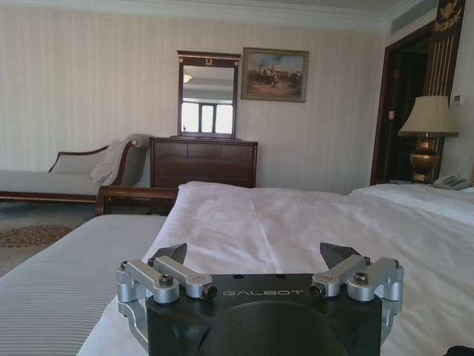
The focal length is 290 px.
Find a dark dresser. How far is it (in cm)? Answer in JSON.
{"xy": [181, 159], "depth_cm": 310.9}
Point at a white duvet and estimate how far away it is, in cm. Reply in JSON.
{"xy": [238, 230], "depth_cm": 86.9}
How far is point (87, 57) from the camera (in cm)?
333.8
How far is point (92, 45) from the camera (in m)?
3.324
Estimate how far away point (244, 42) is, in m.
3.433
